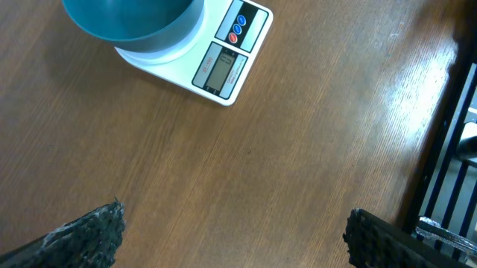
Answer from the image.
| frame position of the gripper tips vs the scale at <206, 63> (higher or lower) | lower |
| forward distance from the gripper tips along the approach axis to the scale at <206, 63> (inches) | 11 |
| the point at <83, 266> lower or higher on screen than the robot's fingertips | lower |
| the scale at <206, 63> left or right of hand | left |
